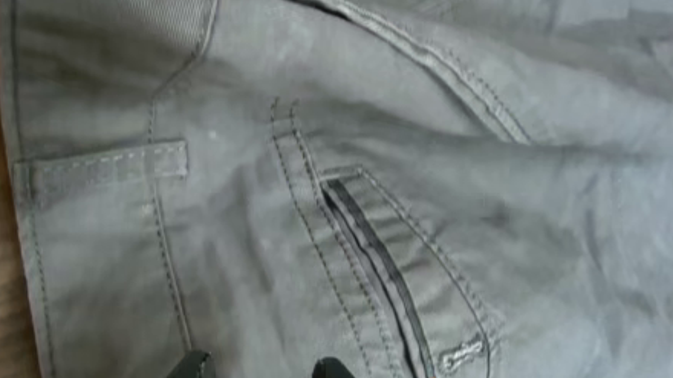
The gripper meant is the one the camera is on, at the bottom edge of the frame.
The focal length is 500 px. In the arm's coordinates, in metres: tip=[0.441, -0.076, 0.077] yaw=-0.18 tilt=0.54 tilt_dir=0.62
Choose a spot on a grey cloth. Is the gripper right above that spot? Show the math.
Grey cloth: at (381, 135)
Going straight down, the gripper lands at: (184, 293)
Offset right in the picture ~ 0.077 m
Offset up in the picture ~ 0.051 m
Picture right, in the arm's axes = (cos(yaw), sin(yaw)) = (cos(-0.18), sin(-0.18)) = (0.984, -0.179)
Picture up, in the arm's axes = (-sin(yaw), cos(yaw)) = (0.179, 0.984)
Move = offset right * picture right + offset up * picture up = 0.077 * (0.984, -0.179) + 0.051 * (0.179, 0.984) = (0.085, 0.036) m
New position = tip + move = (0.441, -0.076) + (0.085, 0.036) = (0.526, -0.040) m
Distance to move = sqrt(0.085**2 + 0.036**2) = 0.092 m
Lined up (within 0.02 m)? 0.092 >= 0.02, so no
